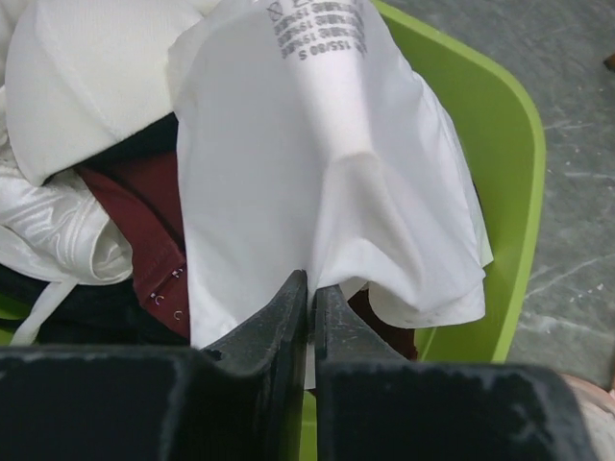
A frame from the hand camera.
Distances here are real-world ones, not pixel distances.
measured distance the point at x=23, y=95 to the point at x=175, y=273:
0.112 metres.
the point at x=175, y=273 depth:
0.217 metres.
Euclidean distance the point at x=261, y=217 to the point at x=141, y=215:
0.105 metres.
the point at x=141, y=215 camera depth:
0.228 metres.
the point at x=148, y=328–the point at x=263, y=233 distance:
0.126 metres.
